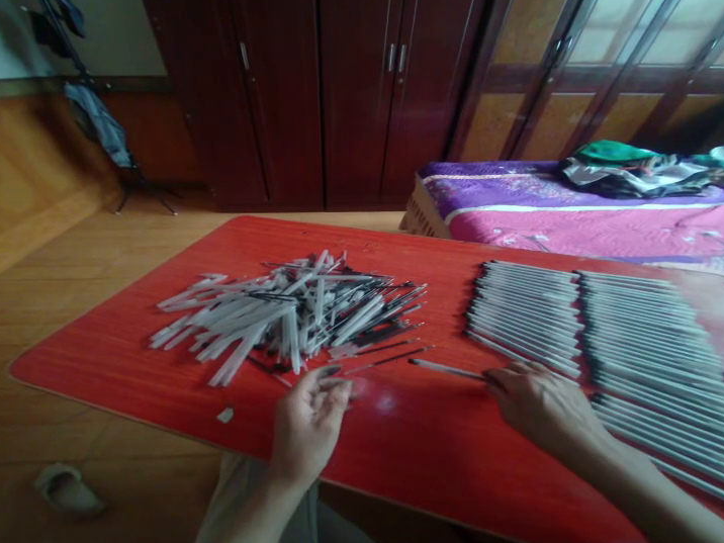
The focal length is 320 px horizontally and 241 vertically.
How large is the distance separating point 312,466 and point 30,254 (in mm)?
2319

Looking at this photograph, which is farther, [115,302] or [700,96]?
[700,96]

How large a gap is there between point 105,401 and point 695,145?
2974 millimetres

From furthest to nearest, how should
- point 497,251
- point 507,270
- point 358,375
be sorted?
point 497,251
point 507,270
point 358,375

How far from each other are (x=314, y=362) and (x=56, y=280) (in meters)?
1.79

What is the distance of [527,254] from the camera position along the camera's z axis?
628mm

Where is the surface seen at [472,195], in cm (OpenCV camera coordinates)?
(44.1, -40.6, 130.2)

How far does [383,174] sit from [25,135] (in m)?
1.96

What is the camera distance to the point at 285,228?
68.9cm

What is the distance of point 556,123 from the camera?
70.86 inches

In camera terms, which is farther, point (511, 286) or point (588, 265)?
point (588, 265)

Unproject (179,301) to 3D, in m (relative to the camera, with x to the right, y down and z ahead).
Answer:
(-0.283, 0.060, 0.473)

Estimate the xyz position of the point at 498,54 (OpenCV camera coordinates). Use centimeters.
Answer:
(62.3, -131.7, 149.4)

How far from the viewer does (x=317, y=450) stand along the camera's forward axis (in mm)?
256

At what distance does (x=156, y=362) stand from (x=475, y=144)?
6.774 ft

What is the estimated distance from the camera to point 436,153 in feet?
6.10

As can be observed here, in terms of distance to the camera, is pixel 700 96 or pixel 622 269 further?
pixel 700 96

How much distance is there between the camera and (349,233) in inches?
26.65

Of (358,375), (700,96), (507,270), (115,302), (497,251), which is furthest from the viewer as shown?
(700,96)

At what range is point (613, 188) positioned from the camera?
1.32m

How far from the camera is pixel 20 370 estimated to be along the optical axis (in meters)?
0.37

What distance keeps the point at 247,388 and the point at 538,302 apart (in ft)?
1.43

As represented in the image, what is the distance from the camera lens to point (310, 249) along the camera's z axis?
2.020ft
